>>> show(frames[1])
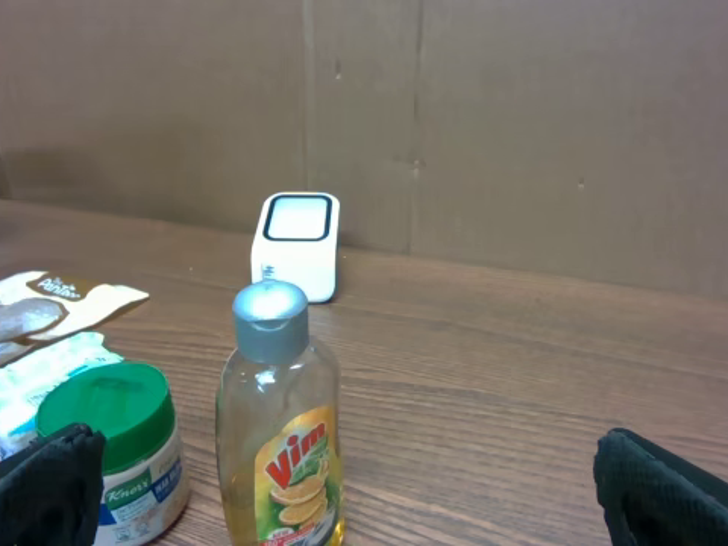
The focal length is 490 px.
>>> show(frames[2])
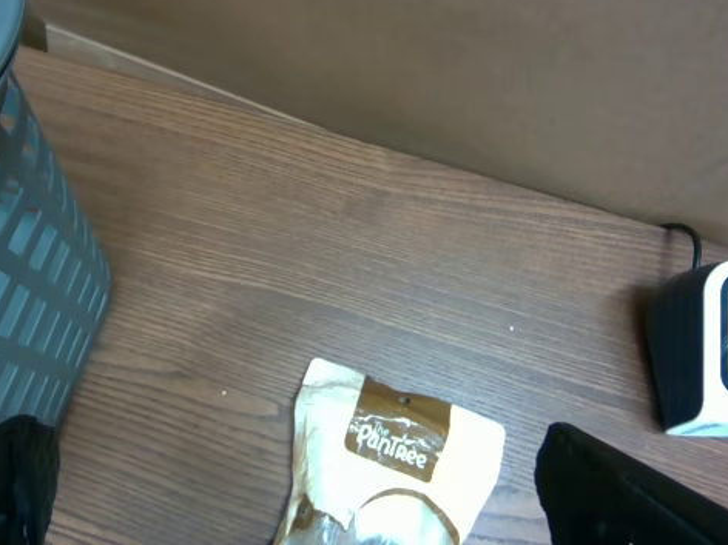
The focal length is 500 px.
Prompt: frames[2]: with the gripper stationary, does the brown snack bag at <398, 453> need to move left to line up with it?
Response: Yes

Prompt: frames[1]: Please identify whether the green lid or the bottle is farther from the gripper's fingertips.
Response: green lid

